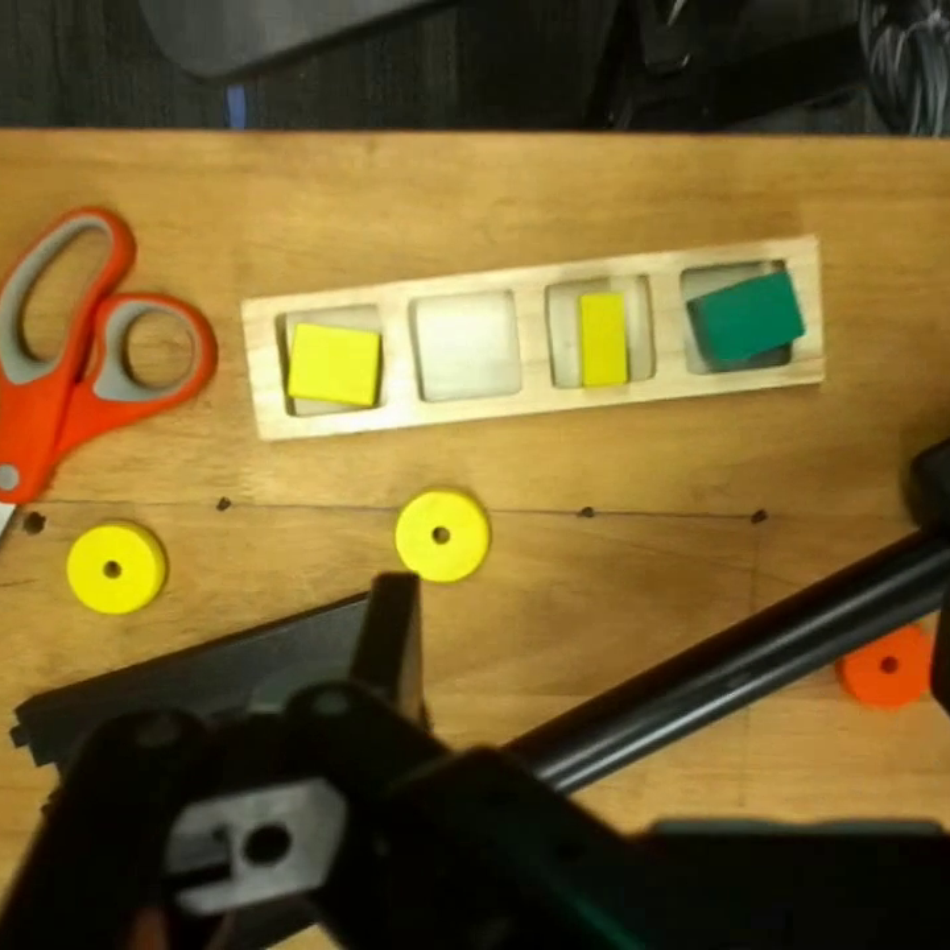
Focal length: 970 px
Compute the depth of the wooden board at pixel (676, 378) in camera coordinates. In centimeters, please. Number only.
36.1
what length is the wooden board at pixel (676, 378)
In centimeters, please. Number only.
21.4
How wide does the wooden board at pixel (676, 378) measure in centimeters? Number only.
5.4
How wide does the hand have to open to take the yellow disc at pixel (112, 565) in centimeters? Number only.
3.9
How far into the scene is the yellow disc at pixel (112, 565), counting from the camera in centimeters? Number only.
38.4
